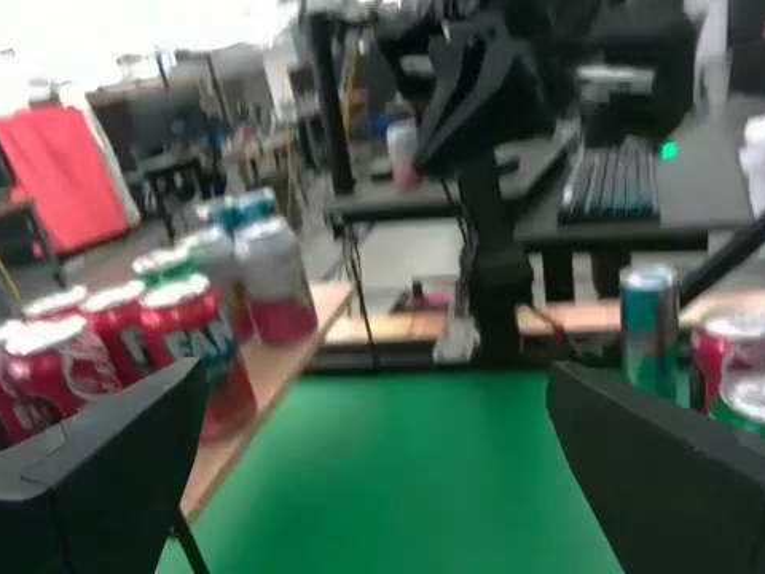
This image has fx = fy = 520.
For someone behind the camera facing the same way, is the red Coke can seen at [112, 305] on their right-hand side?
No
If the red Coke can seen at [112, 305] gets towed away from the middle of the image, which side goes last, left or right?
Right
